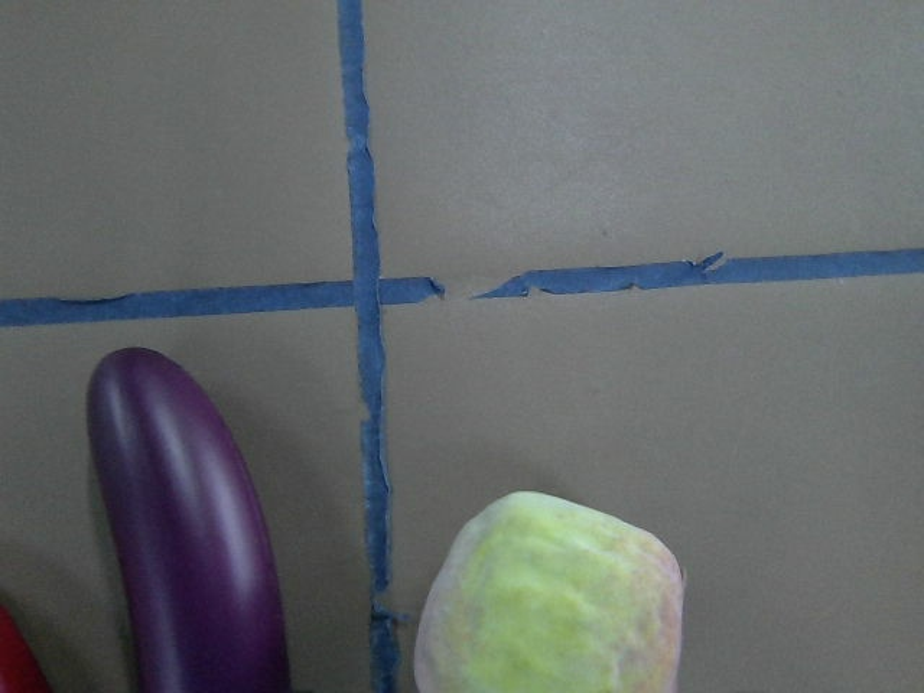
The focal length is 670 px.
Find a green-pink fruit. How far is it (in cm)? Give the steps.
Pixel: (556, 598)
Opposite edges: (430, 592), (682, 592)
Apparent size = 682 - 430 = 252 px
Actual size: about 6.4 cm
Depth = focal length * actual size / apparent size = 670 * 6.4 / 252 = 17.0 cm
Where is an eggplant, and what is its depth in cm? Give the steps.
Pixel: (197, 566)
Opposite edges: (114, 539), (260, 509)
Apparent size = sqrt((260 - 114)^2 + (539 - 509)^2) = 149 px
Actual size: about 4.2 cm
Depth = focal length * actual size / apparent size = 670 * 4.2 / 149 = 18.9 cm
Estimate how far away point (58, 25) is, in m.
0.266
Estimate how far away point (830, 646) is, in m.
0.231
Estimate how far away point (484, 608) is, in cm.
16.1
